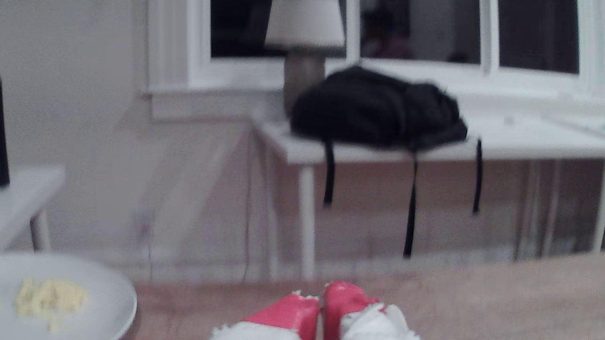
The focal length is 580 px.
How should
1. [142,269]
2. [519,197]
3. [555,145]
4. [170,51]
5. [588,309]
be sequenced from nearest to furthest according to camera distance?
[588,309] < [555,145] < [170,51] < [142,269] < [519,197]

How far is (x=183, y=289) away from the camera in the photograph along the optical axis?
21.95 inches

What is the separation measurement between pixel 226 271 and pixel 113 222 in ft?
1.29

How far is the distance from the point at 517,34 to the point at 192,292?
1674mm

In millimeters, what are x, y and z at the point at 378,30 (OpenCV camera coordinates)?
(241, -442, 1765)

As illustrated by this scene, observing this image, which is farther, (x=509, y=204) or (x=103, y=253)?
(x=509, y=204)

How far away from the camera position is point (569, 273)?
0.60m

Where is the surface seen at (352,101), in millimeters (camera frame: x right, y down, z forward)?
(104, -144, 1199)

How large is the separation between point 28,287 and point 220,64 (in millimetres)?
1234

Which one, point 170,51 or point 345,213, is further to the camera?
point 345,213

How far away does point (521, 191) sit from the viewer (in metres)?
2.02

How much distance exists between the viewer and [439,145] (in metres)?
1.24

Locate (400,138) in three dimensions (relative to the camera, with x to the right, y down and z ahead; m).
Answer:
(0.208, -0.067, 1.219)

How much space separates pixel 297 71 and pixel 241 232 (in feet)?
1.97

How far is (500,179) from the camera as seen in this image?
6.538ft

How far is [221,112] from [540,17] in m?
1.18

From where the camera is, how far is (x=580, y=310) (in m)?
0.51

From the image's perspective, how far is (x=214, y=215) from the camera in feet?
5.77

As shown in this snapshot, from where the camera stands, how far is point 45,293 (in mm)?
487

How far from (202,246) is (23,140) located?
0.66m

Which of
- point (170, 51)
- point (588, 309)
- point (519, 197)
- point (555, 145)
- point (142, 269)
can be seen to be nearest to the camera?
point (588, 309)

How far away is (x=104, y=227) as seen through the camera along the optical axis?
1.71 m

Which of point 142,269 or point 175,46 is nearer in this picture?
point 175,46
